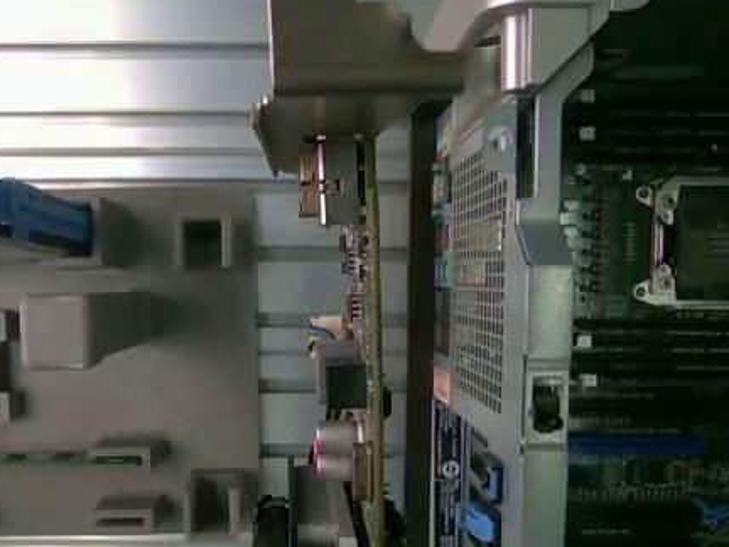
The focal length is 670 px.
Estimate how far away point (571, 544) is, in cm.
39.1
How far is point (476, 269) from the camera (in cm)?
30.1
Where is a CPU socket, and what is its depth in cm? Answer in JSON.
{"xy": [724, 233], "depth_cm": 37.8}
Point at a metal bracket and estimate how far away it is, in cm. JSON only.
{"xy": [353, 70], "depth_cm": 9.5}
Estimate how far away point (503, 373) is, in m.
0.259
